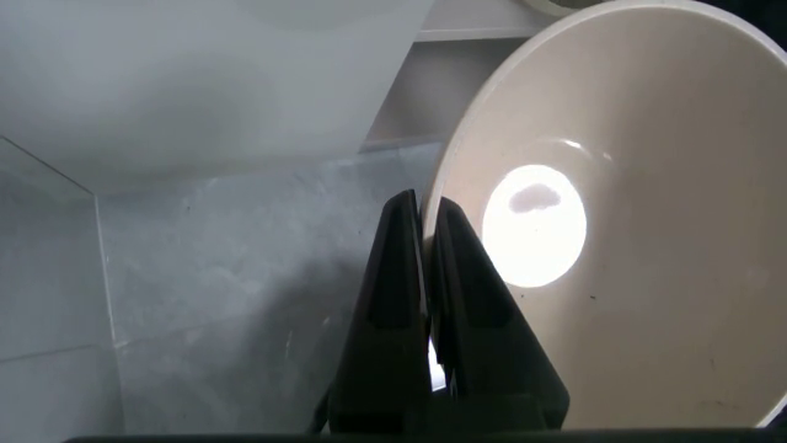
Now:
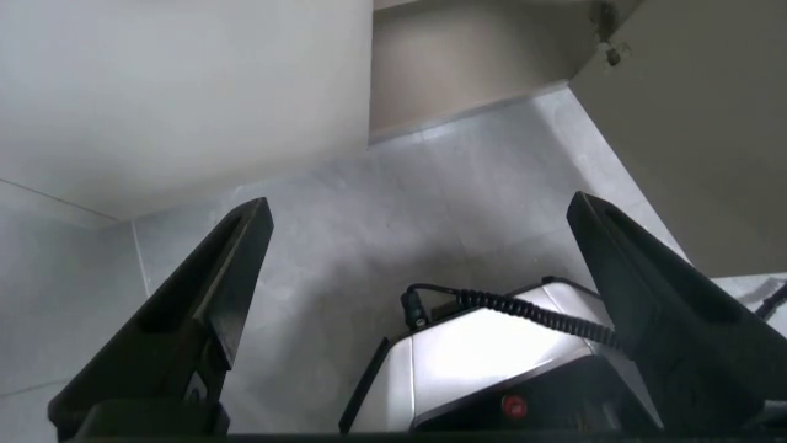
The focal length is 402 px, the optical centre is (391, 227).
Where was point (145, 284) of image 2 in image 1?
[103, 264]
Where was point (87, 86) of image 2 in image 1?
[144, 65]
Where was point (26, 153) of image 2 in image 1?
[47, 116]
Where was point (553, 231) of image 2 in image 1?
hidden
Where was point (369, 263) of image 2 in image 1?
[338, 266]
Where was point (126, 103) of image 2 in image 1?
[169, 86]
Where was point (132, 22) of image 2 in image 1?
[217, 19]
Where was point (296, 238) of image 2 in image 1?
[270, 234]
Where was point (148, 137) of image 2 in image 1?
[171, 118]
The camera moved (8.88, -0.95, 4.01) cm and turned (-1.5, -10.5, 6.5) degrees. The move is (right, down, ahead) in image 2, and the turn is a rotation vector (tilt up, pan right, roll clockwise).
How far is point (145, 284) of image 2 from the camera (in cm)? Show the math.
Match in image 1: (103, 264)
Lens distortion: small
Without the rotation = (103, 264) rotated by (1.5, 10.5, -6.5) degrees = (208, 275)
Shift in x = 208 - 145 = 63 px
Pixels from centre = 208 - 391 = -183 px
Depth = (focal length * move right - pixels from centre * move ahead) / shift = (402 * 8.88 - (-183) * 4.01) / 63 = (3569.76 - (-733.83)) / 63 = 4303.59 / 63 = 68.3 cm
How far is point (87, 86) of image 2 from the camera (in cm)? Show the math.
Match in image 1: (144, 65)
Lens distortion: small
Without the rotation = (144, 65) rotated by (1.5, 10.5, -6.5) degrees = (219, 91)
Shift in x = 219 - 87 = 132 px
Pixels from centre = 219 - 391 = -172 px
Depth = (focal length * move right - pixels from centre * move ahead) / shift = (402 * 8.88 - (-172) * 4.01) / 132 = (3569.76 - (-689.72)) / 132 = 4259.48 / 132 = 32.3 cm
